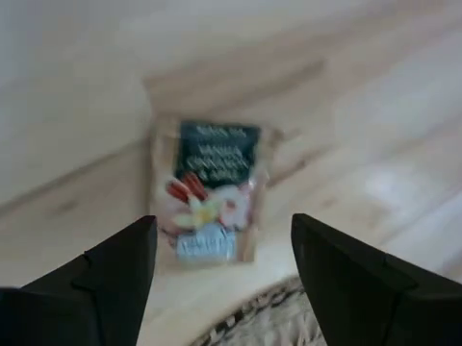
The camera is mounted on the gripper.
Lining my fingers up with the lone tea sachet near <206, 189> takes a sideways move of 0.7 cm left.
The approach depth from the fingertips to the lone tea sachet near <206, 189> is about 3.7 cm.
